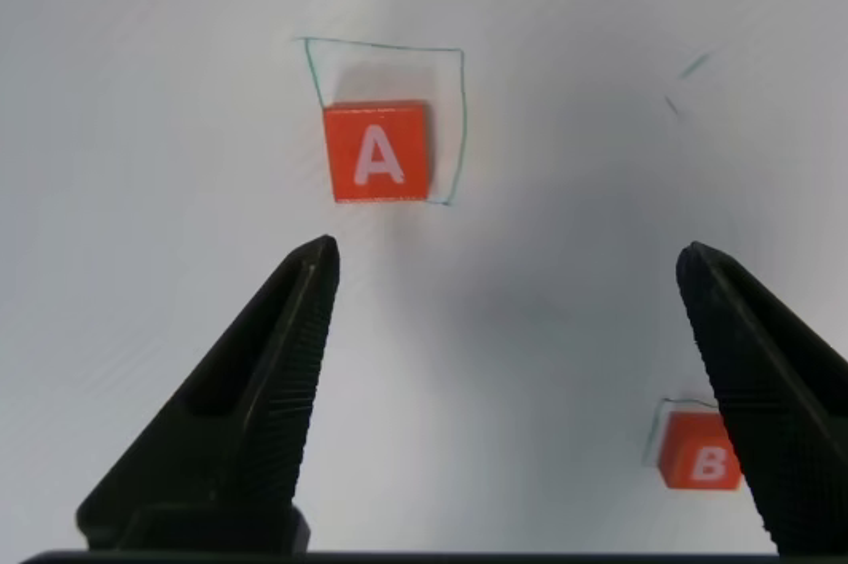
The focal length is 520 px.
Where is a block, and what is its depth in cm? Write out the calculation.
Pixel: (375, 131)
Endpoints: (328, 153), (427, 150)
Size in pixels = sqrt((427 - 328)^2 + (153 - 150)^2) = 99 px
Actual size: about 3.0 cm
Depth = focal length * actual size / size in pixels = 520 * 3.0 / 99 = 15.8 cm
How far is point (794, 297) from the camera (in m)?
0.195
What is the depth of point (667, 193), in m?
0.178
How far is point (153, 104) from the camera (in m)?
0.163
